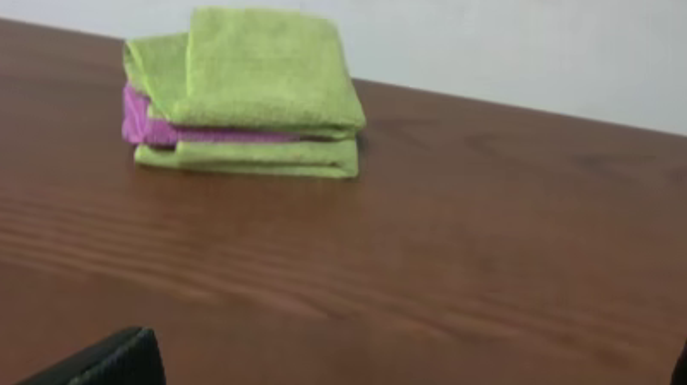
closest between point (513,137) and point (168,197): point (168,197)
point (521,197) depth from viewpoint (cm): 45.2
point (487,81) depth (from camera) (cm): 62.0
d(point (521,197), point (513,137)) (cm): 11.3
point (305,235) depth value (cm): 39.1
